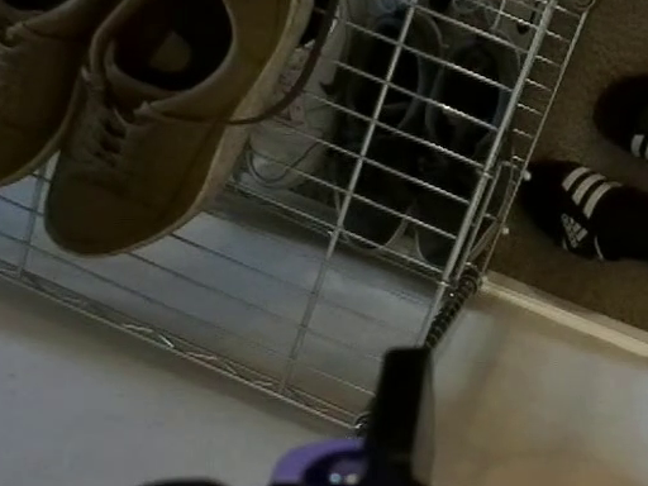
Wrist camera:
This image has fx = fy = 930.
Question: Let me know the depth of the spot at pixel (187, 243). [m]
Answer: 0.896 m

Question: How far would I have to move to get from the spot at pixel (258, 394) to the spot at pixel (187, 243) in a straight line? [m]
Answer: 0.207 m

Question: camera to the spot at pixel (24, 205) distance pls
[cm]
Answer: 85.5 cm

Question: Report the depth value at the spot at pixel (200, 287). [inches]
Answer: 33.2 in

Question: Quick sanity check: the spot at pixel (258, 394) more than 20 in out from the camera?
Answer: yes

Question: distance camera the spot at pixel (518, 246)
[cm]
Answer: 117.8 cm

